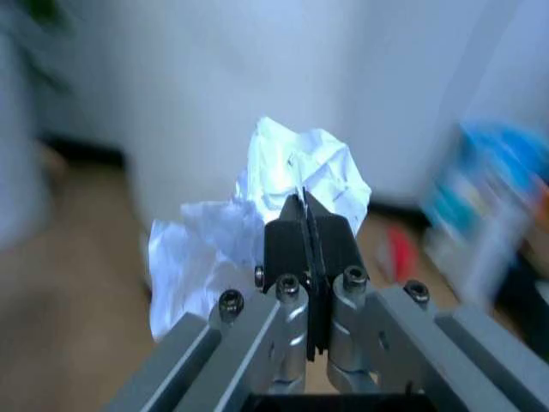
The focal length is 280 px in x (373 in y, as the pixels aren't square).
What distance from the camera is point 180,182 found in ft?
1.30

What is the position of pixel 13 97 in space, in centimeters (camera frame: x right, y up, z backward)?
(-59.1, 19.1, -62.4)

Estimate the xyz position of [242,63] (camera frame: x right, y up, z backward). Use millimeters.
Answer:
(-35, 126, -319)

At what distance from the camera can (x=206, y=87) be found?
1.100ft

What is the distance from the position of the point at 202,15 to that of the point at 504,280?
764 mm

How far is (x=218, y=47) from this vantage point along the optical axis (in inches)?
12.46

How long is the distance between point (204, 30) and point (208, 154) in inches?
4.40

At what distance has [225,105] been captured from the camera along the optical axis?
33.8cm

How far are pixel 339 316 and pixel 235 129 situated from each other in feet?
0.93

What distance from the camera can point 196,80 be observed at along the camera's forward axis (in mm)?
337

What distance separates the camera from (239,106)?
33.8 centimetres

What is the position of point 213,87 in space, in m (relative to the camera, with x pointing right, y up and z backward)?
(-0.072, 0.110, -0.334)

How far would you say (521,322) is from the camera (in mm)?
632

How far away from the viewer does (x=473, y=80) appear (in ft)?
2.41

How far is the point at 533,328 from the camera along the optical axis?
620 millimetres
